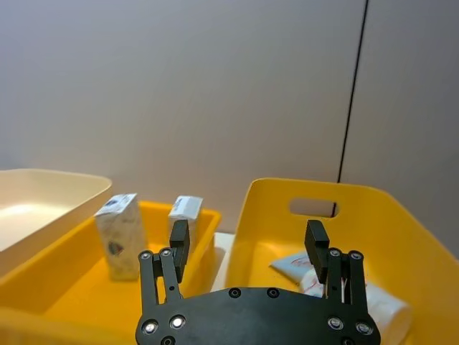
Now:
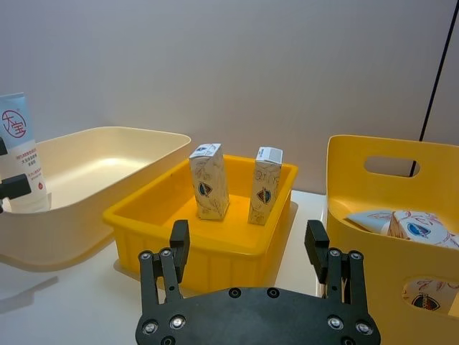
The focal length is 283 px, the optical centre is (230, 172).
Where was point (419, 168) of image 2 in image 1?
[340, 209]
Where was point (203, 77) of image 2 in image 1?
[122, 118]
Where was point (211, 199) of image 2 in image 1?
[123, 258]
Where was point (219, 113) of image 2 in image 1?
[142, 155]
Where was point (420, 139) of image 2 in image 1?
[338, 181]
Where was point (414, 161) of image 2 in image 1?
[335, 202]
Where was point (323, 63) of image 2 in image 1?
[243, 107]
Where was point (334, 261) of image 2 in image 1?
on the gripper
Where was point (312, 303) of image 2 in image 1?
on the gripper
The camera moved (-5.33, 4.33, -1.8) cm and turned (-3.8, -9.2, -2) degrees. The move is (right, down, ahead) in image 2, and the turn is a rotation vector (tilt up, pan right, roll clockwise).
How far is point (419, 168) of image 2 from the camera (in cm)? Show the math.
Match in image 1: (340, 209)
Lens distortion: small
Corrected for the turn = (340, 209) rotated by (3.8, 9.2, 2) degrees = (394, 197)
Disparity in y = 197 - 168 = 29 px
Pixels from centre = 197 - 172 = 25 px
Depth = (focal length × move down - pixels from centre × move ahead) / disparity = (283 × 4.33 - 25 × (-1.8)) / 29 = (1225.39 - (-45)) / 29 = 1270.39 / 29 = 43.8 cm
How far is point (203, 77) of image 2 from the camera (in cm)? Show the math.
Match in image 1: (122, 118)
Lens distortion: small
Corrected for the turn = (122, 118) rotated by (3.8, 9.2, 2) degrees = (172, 98)
Disparity in x = 172 - 203 = -31 px
Pixels from centre = 172 - 230 = -58 px
Depth = (focal length × move right - pixels from centre × move ahead) / disparity = (283 × (-5.33) - (-58) × (-1.8)) / (-31) = (-1508.39 - 104.4) / (-31) = -1612.79 / (-31) = 52.0 cm
